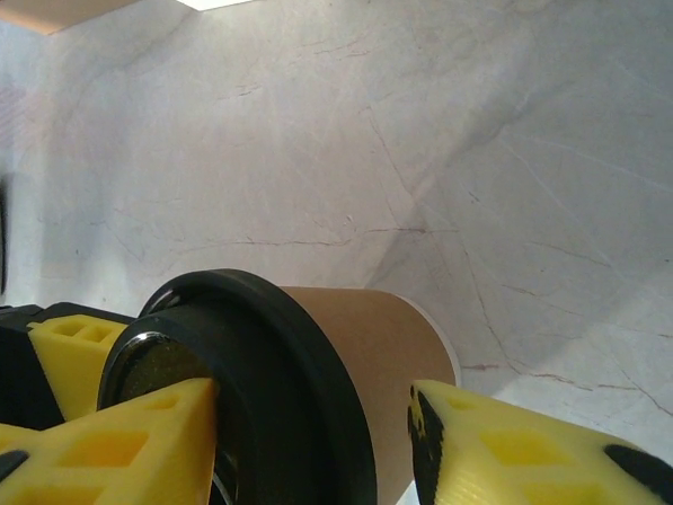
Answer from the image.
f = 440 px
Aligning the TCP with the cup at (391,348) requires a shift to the right.
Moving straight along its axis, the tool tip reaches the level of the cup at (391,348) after 0.031m.
